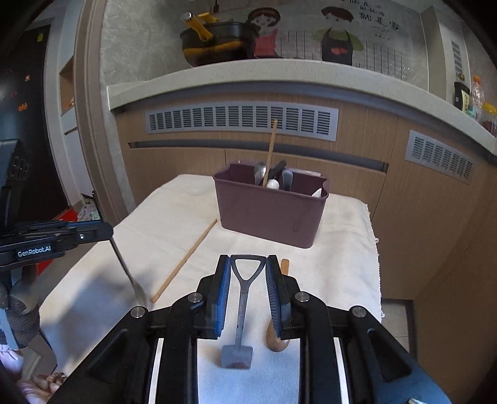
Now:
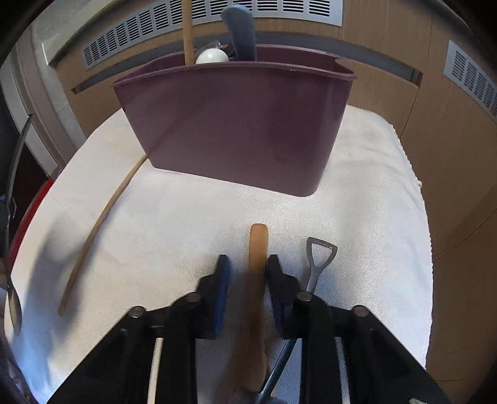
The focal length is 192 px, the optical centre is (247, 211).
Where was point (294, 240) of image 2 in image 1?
[299, 267]
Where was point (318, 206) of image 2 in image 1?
[312, 253]
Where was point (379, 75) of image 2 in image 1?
[359, 171]
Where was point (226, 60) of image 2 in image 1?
[278, 187]
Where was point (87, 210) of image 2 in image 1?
[174, 244]
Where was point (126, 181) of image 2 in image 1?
[204, 233]
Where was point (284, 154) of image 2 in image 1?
[296, 228]
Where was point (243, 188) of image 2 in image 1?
[275, 244]
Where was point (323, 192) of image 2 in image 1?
[315, 246]
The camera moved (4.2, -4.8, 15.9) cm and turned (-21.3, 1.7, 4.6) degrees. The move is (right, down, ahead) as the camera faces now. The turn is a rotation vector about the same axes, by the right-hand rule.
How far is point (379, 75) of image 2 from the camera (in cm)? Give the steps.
Same point in image 1: (359, 171)
Lens distortion: too large to triangulate
Depth ≈ 18.7 cm
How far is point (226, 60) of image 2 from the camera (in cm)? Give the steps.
Same point in image 1: (278, 187)
Lens distortion: too large to triangulate
Depth ≈ 8.7 cm
